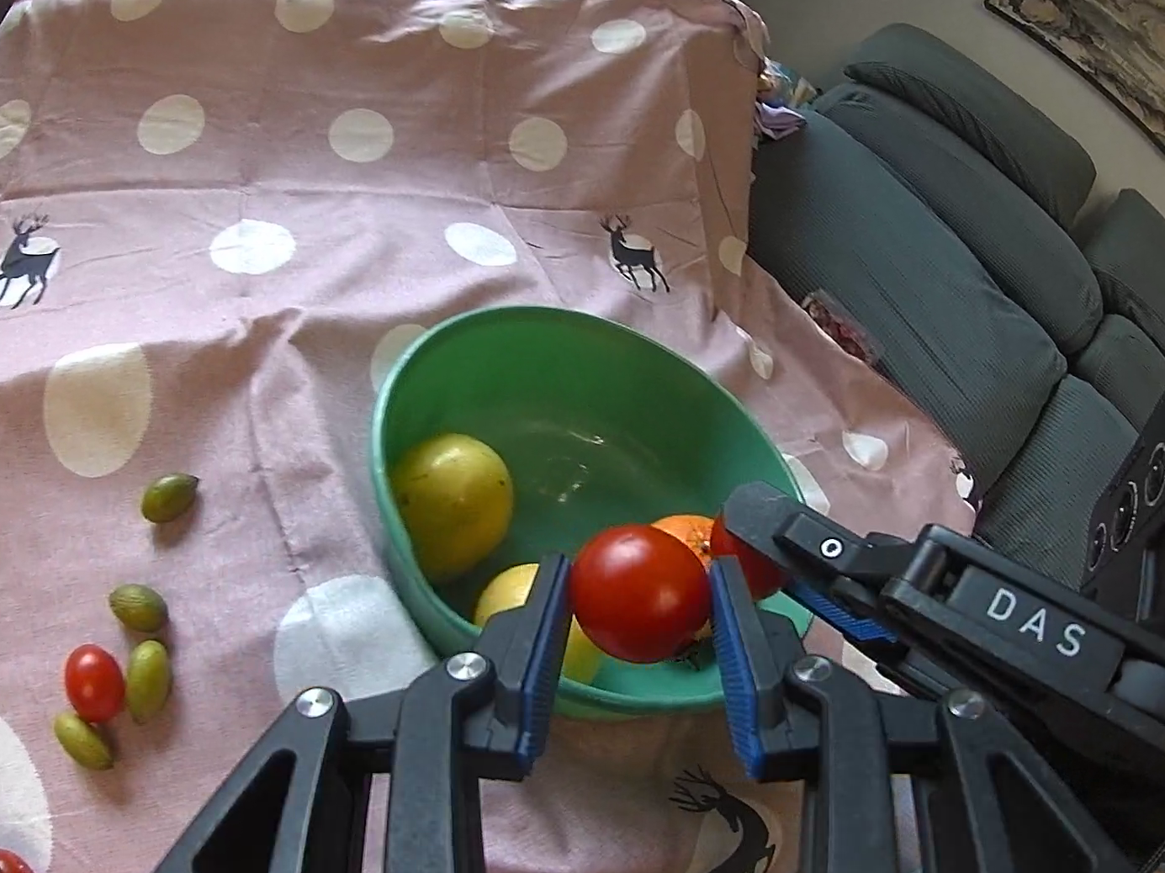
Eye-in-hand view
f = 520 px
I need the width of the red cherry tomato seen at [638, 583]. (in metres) 0.033 m
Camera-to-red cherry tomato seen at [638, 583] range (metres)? 0.110 m
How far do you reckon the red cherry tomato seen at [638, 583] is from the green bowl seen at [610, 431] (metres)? 0.198 m
